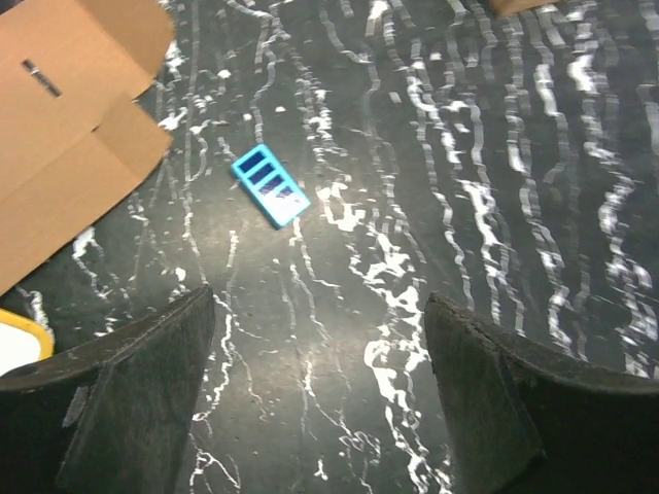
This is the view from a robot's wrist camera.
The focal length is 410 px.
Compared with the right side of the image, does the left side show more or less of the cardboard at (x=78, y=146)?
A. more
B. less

A. more

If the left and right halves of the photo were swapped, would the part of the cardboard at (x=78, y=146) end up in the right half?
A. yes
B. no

A. yes

